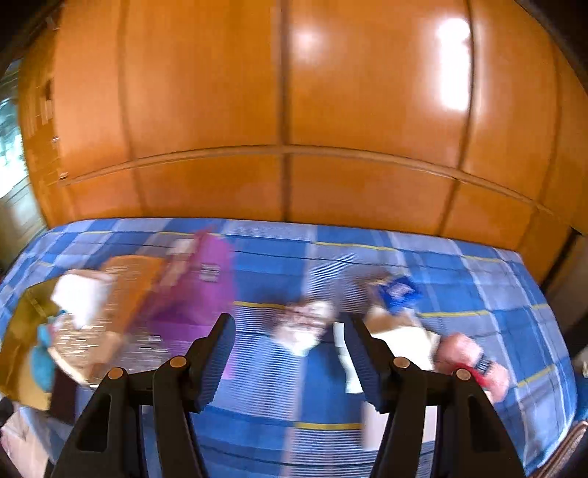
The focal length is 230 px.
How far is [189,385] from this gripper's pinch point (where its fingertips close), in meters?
0.07

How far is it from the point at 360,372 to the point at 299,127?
0.41 meters

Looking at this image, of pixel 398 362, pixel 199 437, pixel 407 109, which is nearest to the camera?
pixel 398 362

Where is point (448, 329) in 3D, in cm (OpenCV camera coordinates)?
(24.4, 11.1, 27.1)

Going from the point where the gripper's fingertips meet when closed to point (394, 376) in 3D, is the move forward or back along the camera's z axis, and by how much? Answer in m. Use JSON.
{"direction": "back", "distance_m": 0.061}

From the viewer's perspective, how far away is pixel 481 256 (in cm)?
40.0

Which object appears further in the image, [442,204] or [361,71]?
[442,204]

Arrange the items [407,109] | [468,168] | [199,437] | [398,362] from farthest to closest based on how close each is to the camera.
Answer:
1. [468,168]
2. [407,109]
3. [199,437]
4. [398,362]

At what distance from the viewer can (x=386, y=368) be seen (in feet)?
0.23

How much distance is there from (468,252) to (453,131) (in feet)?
0.91

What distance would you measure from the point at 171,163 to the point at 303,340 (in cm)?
46.1

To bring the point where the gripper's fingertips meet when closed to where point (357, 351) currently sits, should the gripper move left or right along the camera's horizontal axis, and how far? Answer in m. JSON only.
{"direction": "right", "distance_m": 0.030}

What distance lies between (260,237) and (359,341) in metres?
0.36

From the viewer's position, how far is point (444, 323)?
27.9 cm

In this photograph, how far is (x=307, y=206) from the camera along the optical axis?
1.573 feet

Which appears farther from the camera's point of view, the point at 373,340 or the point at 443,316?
the point at 443,316

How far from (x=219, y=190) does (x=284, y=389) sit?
0.42 meters

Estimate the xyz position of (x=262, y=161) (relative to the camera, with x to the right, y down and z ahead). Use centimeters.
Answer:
(-5.3, -19.1, 42.4)

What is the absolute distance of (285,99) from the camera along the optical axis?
340mm

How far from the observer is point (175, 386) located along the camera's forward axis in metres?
0.06

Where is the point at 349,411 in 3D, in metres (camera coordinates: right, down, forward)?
(0.065, 0.168, 0.197)

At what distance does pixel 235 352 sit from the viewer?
0.839 feet

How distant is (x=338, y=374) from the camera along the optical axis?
9.25 inches

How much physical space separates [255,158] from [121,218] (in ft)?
1.44

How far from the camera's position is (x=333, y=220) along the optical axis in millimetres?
493

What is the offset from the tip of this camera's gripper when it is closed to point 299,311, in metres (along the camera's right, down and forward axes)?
(0.011, 0.027, 0.131)
